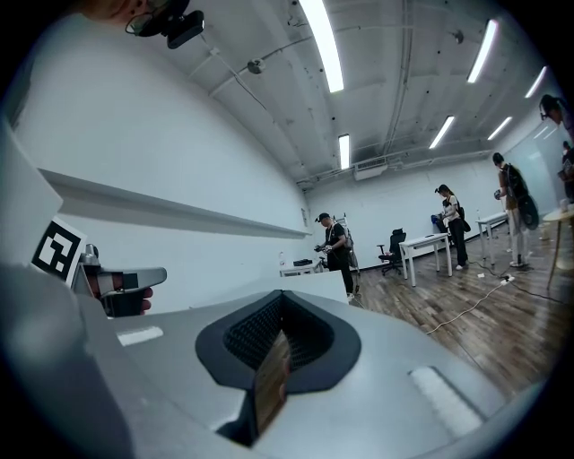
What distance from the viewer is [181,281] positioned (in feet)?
2.58

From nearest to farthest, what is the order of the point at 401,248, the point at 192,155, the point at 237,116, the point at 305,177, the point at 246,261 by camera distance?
the point at 192,155 < the point at 246,261 < the point at 237,116 < the point at 401,248 < the point at 305,177

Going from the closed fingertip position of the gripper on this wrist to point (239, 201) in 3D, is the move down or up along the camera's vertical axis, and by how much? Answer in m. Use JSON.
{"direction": "up", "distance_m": 0.332}

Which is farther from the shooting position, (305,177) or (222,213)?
(305,177)

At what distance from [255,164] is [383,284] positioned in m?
3.16

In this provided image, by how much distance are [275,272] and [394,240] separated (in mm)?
3040

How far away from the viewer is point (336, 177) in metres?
4.01

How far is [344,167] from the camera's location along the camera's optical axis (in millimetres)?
2976

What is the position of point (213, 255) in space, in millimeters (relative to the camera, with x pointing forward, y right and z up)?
(1109, -654, -252)

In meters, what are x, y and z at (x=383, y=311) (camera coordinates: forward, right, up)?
(1.343, 1.234, -1.081)

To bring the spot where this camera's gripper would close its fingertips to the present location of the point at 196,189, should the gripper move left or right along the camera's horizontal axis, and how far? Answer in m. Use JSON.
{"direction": "left", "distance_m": 0.714}

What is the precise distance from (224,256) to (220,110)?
1.92 metres

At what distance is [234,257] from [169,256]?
0.65 m

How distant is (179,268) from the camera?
80.4cm

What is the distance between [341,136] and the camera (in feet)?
6.63

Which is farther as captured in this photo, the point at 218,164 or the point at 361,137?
the point at 361,137

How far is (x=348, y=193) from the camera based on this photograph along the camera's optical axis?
12.933 ft

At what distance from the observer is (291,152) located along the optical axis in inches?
110.39

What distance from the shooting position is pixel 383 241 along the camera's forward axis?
335.0 centimetres

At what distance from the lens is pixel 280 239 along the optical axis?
7.874 ft

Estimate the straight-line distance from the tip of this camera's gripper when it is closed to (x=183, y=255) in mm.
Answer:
1083

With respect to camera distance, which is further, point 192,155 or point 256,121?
point 256,121

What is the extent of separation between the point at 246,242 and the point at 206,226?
1.761 feet

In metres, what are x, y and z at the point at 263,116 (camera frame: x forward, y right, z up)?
(1.828, -0.377, 1.800)

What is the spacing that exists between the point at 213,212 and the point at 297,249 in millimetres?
2167

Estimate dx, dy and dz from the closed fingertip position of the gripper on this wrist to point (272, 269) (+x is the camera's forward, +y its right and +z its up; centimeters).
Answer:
(179.8, -20.0, -56.5)

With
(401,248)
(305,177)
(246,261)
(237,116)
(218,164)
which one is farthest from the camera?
(305,177)
